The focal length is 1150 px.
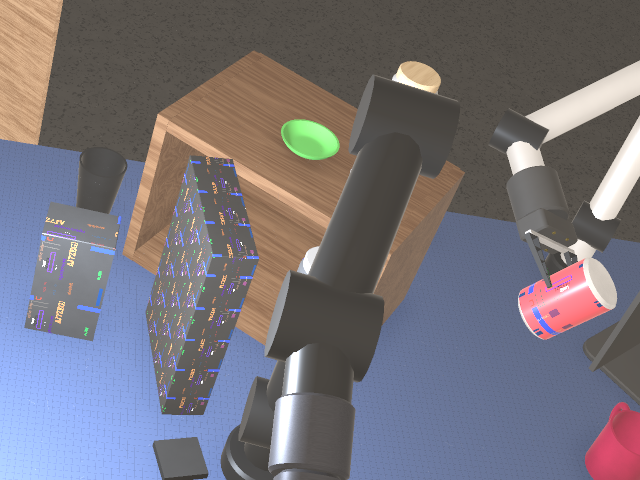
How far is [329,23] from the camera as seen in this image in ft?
12.261

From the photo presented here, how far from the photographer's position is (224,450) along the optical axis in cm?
139.6

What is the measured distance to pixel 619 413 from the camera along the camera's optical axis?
5.160 ft

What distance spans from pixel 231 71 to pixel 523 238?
46.2cm

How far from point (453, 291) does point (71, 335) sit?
24.03 inches

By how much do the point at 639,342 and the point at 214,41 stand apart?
6.949ft

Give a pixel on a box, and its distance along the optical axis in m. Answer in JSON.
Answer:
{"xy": [199, 285], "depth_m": 1.309}

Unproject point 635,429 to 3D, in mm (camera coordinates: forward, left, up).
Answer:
(1598, -439, -263)

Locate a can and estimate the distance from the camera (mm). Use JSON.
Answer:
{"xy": [567, 298], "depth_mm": 1476}

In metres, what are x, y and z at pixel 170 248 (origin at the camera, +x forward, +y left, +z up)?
(1.449, 0.188, -0.011)

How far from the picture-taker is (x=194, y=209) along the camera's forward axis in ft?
4.432

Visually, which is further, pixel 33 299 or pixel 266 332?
pixel 266 332

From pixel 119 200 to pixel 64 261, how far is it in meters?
0.324

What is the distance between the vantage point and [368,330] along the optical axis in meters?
0.976

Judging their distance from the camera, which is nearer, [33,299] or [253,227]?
[33,299]

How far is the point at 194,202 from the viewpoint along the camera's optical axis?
1353mm

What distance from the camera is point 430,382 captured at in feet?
5.326

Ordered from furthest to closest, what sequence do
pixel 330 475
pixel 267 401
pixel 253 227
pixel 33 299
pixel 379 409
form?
1. pixel 253 227
2. pixel 379 409
3. pixel 33 299
4. pixel 267 401
5. pixel 330 475

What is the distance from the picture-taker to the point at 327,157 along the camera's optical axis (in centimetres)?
148.5
